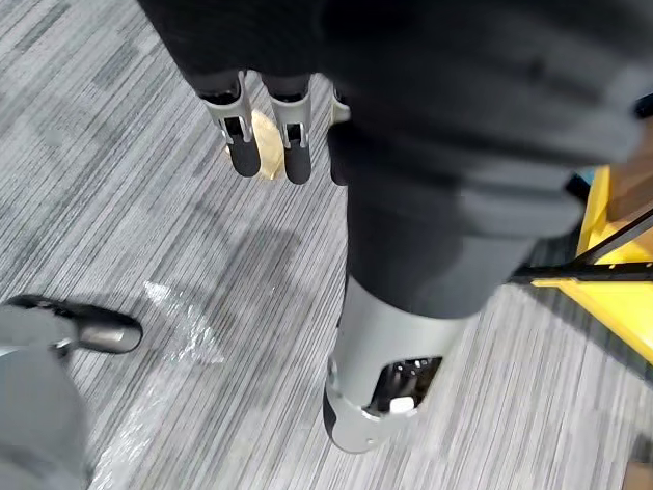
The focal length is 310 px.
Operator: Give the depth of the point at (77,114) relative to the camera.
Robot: 606 millimetres
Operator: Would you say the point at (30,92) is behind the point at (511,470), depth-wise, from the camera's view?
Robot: No
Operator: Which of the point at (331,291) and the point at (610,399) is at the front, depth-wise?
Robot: The point at (331,291)
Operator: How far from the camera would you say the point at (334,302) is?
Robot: 654 millimetres
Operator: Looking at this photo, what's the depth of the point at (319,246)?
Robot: 665 millimetres
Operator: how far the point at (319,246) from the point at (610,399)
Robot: 918 millimetres
